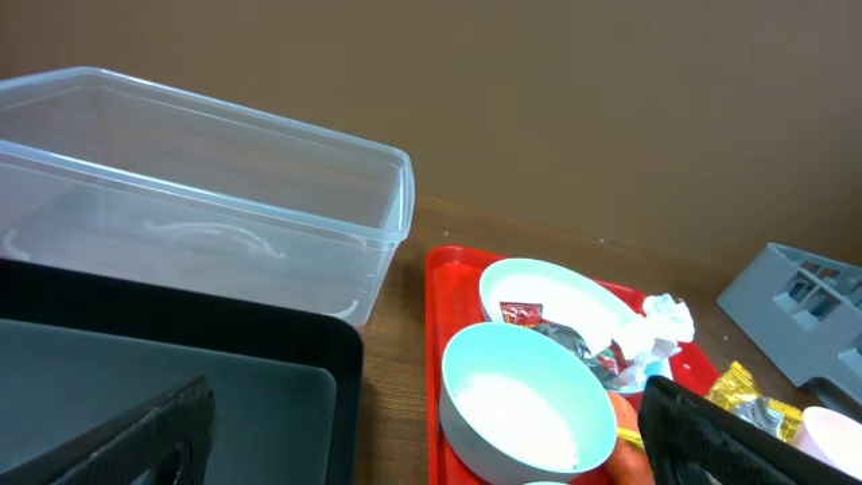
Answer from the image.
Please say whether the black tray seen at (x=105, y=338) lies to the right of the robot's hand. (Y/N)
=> N
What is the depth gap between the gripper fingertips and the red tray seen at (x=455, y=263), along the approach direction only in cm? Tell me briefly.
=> Looks like 35.2 centimeters.
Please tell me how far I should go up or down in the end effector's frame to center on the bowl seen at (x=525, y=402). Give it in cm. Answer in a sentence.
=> Jog 18.1 centimeters down.
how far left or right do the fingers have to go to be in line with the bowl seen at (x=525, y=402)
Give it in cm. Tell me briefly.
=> About 7.2 centimeters right.
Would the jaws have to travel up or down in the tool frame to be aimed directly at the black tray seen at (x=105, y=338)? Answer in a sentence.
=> Shift down.
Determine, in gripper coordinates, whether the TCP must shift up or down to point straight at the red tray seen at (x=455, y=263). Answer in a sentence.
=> Shift down.
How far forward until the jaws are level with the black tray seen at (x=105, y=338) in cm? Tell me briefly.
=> About 14.9 centimeters along the axis.
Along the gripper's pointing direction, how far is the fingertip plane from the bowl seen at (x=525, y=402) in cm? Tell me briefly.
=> Roughly 17.4 centimeters.
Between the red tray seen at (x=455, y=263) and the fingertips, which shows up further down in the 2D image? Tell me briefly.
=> The fingertips are further down in the 2D image.
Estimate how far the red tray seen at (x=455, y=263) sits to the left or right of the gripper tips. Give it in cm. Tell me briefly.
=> About 2.6 centimeters right, I think.
